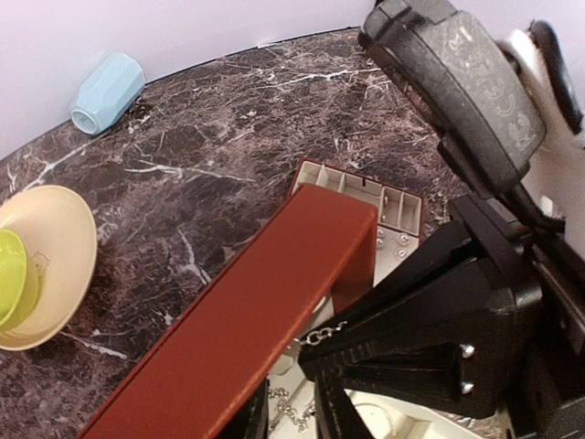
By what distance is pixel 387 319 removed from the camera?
3.76 inches

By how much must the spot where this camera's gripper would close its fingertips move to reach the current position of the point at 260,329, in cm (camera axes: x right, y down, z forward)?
(-0.8, -2.8, -2.1)

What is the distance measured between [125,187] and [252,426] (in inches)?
13.78

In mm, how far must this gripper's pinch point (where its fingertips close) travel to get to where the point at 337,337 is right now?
25

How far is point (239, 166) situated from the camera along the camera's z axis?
1.242ft

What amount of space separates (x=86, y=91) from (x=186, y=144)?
0.535 feet

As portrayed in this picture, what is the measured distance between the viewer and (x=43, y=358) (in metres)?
0.233

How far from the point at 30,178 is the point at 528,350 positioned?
0.527 metres

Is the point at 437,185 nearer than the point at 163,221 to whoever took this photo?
No

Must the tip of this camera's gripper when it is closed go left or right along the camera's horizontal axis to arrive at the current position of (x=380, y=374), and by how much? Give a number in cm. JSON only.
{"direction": "right", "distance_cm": 3.5}

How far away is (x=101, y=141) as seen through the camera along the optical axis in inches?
15.21

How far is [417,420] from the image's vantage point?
0.225 meters

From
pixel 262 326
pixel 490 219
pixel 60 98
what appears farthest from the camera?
pixel 60 98

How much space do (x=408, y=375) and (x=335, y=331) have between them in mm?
35

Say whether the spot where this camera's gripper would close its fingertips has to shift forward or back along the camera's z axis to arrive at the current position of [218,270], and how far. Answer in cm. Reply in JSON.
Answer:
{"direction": "forward", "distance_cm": 21.5}

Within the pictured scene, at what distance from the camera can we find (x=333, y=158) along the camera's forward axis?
15.76 inches

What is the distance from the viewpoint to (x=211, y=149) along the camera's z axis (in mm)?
391

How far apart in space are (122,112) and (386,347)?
0.456 metres

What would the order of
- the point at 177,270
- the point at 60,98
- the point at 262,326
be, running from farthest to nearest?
1. the point at 60,98
2. the point at 177,270
3. the point at 262,326

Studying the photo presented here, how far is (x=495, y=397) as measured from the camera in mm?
78

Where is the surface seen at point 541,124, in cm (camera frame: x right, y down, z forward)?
(6.1, -2.3, 5.4)

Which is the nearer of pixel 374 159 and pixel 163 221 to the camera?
pixel 163 221

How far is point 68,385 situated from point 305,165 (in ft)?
1.160

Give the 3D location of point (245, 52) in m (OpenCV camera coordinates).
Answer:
(-0.074, -0.316, 0.530)

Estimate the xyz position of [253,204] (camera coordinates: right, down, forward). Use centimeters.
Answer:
(-3.5, -1.8, 35.2)

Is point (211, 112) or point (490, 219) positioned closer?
point (490, 219)

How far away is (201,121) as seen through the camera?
0.418 m
